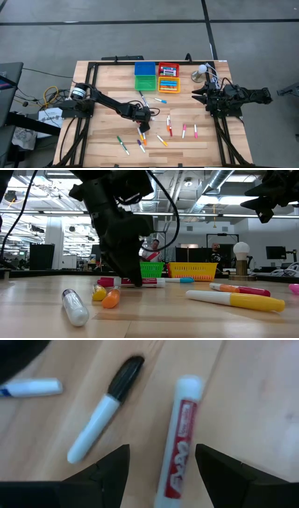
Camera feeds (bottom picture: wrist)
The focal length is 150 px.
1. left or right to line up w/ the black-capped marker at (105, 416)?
That's left.
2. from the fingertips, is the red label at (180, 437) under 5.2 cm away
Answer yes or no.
yes
